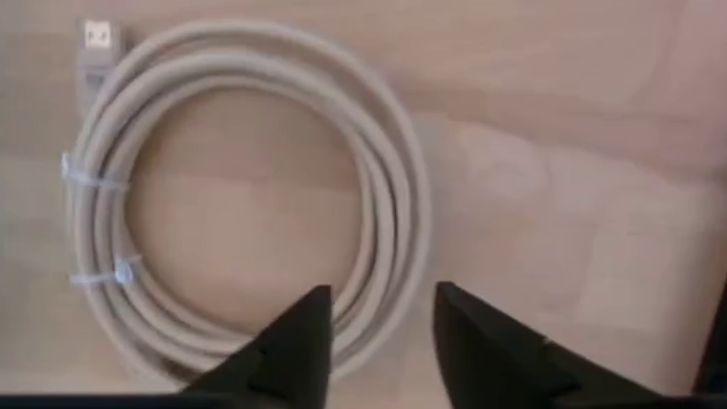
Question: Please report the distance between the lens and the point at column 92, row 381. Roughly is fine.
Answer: The photo places the point at column 92, row 381 at a depth of 19 centimeters.

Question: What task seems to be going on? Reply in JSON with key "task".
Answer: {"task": "reaching to pick up a coiled cable"}

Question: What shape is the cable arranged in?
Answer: A round coil

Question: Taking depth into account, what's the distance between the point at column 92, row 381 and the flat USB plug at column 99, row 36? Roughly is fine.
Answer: The actual distance between the point at column 92, row 381 and the flat USB plug at column 99, row 36 is close to 15 centimeters.

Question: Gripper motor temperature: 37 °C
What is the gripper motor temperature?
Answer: 37 °C

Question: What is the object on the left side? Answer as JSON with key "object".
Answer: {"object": "coiled cable"}

